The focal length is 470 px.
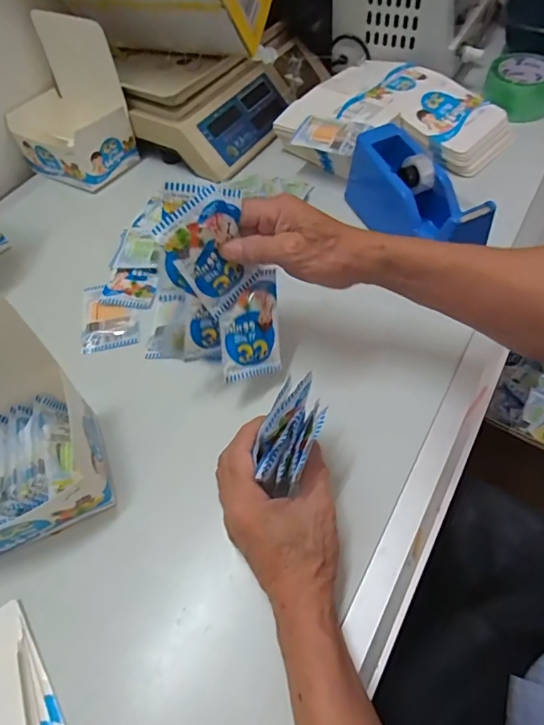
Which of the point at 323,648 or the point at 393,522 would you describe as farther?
the point at 393,522

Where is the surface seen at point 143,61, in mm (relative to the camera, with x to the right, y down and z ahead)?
(-201, -473, 718)

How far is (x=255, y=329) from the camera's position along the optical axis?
1.461ft

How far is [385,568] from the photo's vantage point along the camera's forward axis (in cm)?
38.3

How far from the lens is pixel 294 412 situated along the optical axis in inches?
14.23

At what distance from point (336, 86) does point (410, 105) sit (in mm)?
125

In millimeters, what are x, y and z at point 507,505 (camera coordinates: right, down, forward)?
(248, 151, 501)

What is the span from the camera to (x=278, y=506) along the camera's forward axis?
345mm

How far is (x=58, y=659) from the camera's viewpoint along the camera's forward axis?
1.214ft

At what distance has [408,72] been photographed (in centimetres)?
72.1

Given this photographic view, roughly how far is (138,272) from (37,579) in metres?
0.352

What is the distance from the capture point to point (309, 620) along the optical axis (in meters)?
0.319

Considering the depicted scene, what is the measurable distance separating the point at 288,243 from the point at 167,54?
55.4 centimetres

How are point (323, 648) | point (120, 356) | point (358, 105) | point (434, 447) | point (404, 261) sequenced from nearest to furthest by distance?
point (323, 648)
point (404, 261)
point (434, 447)
point (120, 356)
point (358, 105)

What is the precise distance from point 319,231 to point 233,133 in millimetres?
422

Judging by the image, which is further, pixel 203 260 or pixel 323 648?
pixel 203 260

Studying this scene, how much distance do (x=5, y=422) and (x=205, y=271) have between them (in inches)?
9.27

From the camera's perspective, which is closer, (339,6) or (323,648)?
(323,648)

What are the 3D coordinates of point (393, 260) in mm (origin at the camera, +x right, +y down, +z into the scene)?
(97, -81, 371)

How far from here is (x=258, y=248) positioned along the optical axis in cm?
38.5

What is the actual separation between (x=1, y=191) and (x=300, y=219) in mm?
678

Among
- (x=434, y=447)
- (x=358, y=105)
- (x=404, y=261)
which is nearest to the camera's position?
(x=404, y=261)

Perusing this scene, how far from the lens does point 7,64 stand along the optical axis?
2.278 feet
